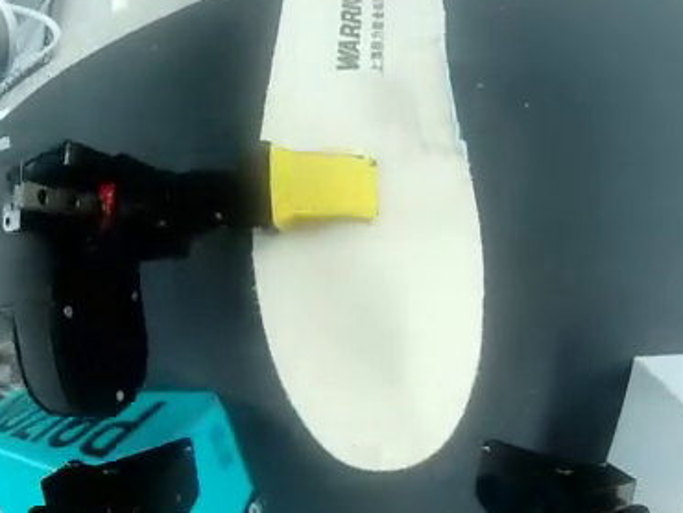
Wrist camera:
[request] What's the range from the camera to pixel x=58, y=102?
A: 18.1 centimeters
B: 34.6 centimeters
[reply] B
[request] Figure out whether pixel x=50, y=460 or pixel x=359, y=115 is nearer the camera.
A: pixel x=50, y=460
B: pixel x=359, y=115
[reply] B
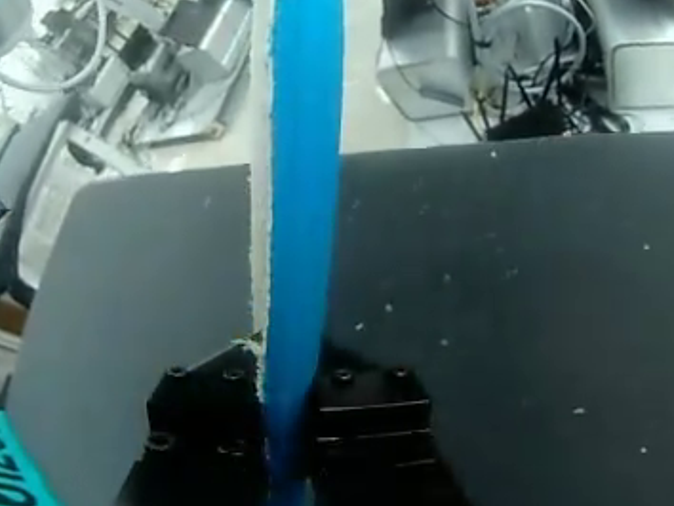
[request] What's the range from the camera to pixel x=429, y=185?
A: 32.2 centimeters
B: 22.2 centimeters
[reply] B
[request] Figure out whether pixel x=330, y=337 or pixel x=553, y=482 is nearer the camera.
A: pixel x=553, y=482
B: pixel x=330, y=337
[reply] A
